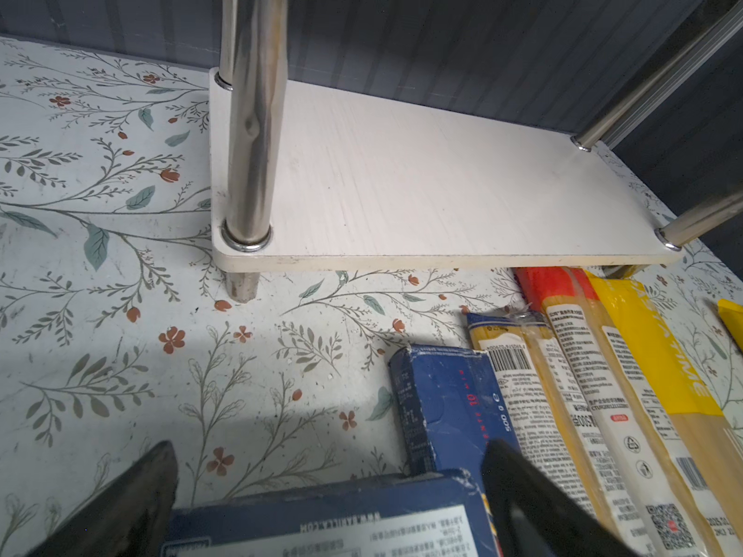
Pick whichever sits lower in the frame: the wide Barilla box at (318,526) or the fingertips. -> In the frame, the wide Barilla box at (318,526) appears lower than the fingertips.
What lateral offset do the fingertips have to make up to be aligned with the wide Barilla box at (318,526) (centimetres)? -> For the wide Barilla box at (318,526): 0.3 centimetres left.
